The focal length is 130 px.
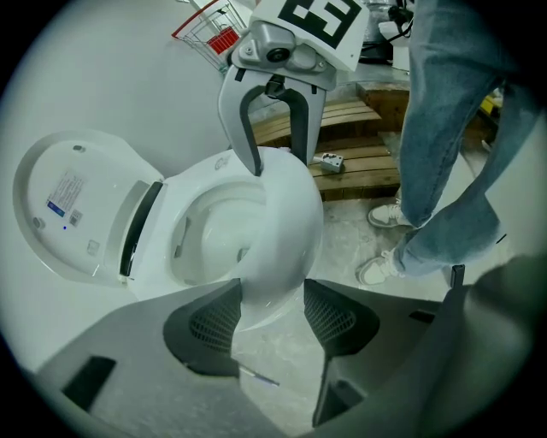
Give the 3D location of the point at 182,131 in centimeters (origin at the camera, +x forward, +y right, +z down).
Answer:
(56.4, -52.0, -48.4)

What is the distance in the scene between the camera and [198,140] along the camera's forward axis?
670mm

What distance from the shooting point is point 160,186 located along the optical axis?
0.330m

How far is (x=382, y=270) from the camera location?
1.248ft

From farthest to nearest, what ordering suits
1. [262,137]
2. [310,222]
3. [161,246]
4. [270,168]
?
[262,137]
[161,246]
[270,168]
[310,222]

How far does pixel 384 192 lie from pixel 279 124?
2.445ft

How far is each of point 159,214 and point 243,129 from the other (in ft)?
1.148

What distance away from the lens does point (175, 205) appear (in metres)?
0.309

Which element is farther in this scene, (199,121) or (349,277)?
(199,121)

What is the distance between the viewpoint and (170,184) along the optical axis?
340 millimetres

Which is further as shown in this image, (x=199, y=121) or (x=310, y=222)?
(x=199, y=121)

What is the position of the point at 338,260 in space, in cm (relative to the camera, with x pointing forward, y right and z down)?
(51.2, 28.0, 19.1)

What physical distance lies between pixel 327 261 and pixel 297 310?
0.827 feet

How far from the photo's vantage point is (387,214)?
45.2cm

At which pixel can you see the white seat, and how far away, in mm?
(286, 222), 112 mm

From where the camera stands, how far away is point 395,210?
427 mm

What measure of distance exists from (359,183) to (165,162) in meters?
0.921

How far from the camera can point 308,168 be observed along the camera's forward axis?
643 mm

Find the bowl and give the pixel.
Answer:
(205, 231)
